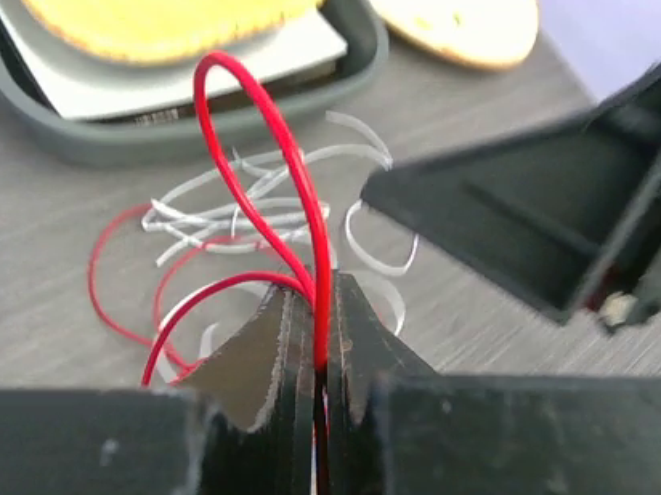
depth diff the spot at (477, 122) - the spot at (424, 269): 85 mm
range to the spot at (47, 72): 345 mm
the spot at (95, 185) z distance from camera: 371 mm
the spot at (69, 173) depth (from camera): 368 mm
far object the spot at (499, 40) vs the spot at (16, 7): the spot at (499, 40)
